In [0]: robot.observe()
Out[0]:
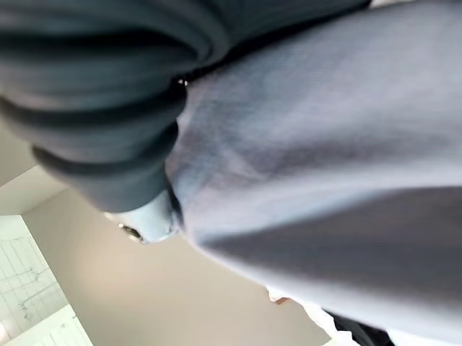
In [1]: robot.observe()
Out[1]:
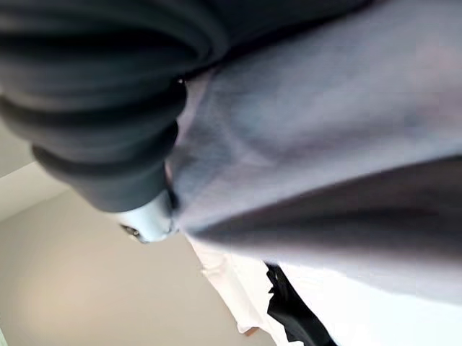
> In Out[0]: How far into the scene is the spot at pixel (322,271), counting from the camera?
Roughly 10.5 centimetres.
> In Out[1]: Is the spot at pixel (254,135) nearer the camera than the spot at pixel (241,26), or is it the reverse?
The spot at pixel (241,26), by the look of it.
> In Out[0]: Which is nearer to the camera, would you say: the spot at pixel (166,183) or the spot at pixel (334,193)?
The spot at pixel (334,193) sits closer.
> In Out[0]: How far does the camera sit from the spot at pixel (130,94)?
6.7 centimetres, roughly.
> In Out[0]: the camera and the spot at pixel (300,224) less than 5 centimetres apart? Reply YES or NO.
NO.
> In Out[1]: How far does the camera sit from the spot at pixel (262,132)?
About 10.0 centimetres.
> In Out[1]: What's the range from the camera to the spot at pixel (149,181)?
About 9.7 centimetres from the camera.
